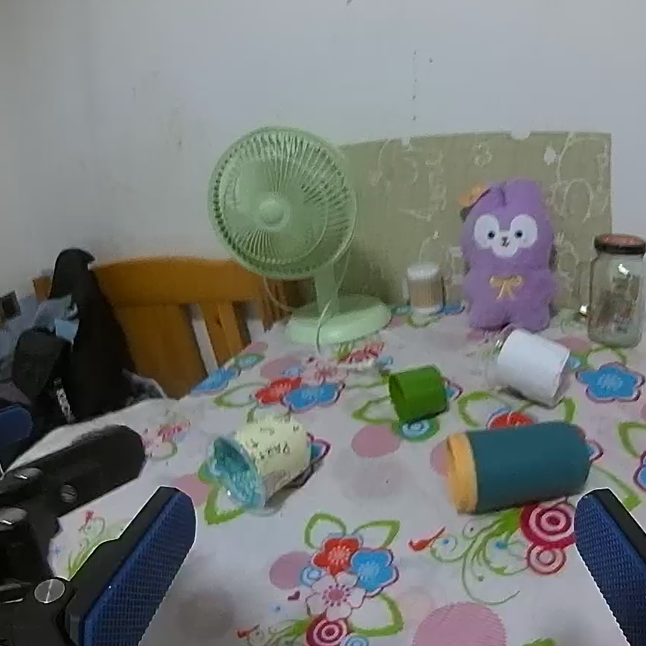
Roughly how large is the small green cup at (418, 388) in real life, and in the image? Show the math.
Physical size ~ 5.5 cm
Edge pixels: (413, 368), (426, 420)
Apparent size = sqrt((426 - 413)**2 + (420 - 368)**2) = 54 px
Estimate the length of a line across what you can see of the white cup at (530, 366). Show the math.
Physical size ~ 6.5 cm
Edge pixels: (519, 394), (544, 337)
Apparent size = sqrt((544 - 519)**2 + (394 - 337)**2) = 62 px
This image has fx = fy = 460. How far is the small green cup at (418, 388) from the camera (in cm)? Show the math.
Depth = focal length * physical size / apparent size = 460 * 5.5 / 54 = 46.9 cm
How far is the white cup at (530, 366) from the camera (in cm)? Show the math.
Depth = focal length * physical size / apparent size = 460 * 6.5 / 62 = 48.2 cm
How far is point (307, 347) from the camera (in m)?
0.68
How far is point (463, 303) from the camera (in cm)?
76.1
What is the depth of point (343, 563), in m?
0.32
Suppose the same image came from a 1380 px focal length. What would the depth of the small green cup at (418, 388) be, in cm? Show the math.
Depth = focal length * physical size / apparent size = 1380 * 5.5 / 54 = 140.6 cm
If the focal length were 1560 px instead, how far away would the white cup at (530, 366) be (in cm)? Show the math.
Depth = focal length * physical size / apparent size = 1560 * 6.5 / 62 = 163.5 cm
